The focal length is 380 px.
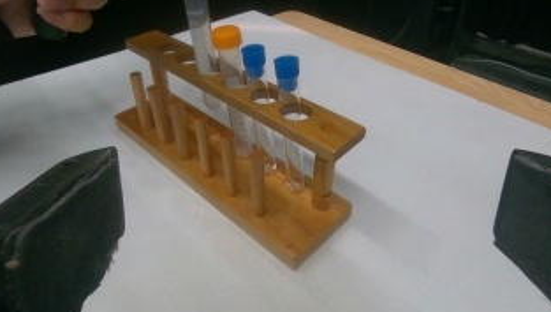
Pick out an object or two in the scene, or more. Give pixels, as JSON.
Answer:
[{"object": "wooden rack", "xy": [249, 168]}]

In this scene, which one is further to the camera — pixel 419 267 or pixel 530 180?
pixel 419 267

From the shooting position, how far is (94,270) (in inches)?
3.00

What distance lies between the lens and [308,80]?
18.46 inches

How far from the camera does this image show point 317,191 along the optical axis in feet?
0.91

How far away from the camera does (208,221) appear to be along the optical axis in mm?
297

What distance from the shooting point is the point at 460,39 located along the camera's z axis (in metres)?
1.62

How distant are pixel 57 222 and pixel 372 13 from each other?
1.66 metres

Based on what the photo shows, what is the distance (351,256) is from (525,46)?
2167mm

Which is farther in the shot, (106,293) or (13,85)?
(13,85)

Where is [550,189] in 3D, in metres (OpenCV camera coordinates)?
(0.051, 0.006, 0.071)

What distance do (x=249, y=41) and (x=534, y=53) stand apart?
1962 millimetres

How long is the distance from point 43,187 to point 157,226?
0.23 meters

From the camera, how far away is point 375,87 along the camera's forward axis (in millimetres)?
457

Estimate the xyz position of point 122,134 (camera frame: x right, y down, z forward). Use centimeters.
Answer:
(-15.4, -2.1, 38.1)

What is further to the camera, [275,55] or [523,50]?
[523,50]

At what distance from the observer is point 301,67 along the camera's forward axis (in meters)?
0.50

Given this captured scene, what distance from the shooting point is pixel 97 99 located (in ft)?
1.41
